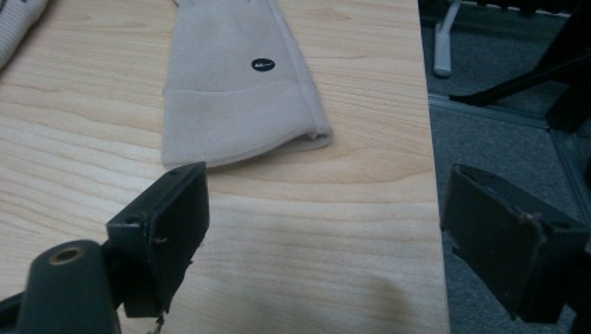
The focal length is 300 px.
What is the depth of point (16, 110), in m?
0.176
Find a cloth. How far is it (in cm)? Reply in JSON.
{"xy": [243, 107], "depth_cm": 16.3}
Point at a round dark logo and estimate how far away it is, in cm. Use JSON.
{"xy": [264, 66], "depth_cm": 18.9}
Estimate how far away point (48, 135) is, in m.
0.163
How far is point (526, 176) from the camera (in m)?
0.997
